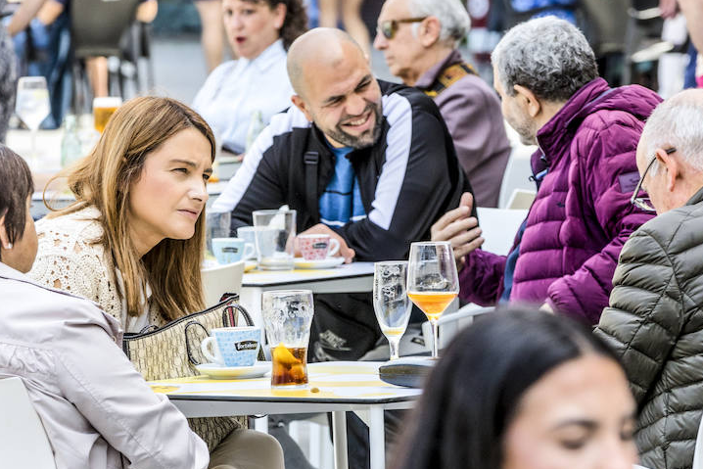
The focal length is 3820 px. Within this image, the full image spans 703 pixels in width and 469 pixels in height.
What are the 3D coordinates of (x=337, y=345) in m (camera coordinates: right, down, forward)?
(-0.04, 0.32, 11.12)

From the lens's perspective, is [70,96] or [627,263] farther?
[70,96]

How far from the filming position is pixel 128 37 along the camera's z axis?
29.6 meters

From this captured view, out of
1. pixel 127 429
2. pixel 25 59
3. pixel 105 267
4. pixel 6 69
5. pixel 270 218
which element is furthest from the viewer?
pixel 25 59

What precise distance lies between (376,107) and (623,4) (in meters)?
17.4

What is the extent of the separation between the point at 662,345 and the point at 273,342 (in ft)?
3.89

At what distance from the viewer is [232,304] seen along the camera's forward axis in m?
8.23

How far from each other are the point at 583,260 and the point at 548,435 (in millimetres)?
5769

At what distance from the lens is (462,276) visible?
10.7 m

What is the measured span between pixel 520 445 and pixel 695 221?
3.57 m

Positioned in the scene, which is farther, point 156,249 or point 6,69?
point 6,69

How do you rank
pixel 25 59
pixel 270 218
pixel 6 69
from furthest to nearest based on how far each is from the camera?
pixel 25 59, pixel 6 69, pixel 270 218

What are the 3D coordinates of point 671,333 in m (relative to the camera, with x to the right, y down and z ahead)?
(0.57, 0.18, 6.86)

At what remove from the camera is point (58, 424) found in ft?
21.9

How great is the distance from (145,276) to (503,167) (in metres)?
5.03

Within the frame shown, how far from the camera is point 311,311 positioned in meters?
7.88

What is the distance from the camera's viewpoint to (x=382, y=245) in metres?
11.0

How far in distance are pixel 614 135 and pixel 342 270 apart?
5.00ft

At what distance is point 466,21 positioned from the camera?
13.6 metres

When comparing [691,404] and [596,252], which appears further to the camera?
[596,252]

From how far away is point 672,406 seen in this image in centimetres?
692

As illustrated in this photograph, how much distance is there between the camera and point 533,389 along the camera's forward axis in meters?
3.36

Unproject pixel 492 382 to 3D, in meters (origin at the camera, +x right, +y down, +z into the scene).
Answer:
(0.12, 0.13, 3.36)
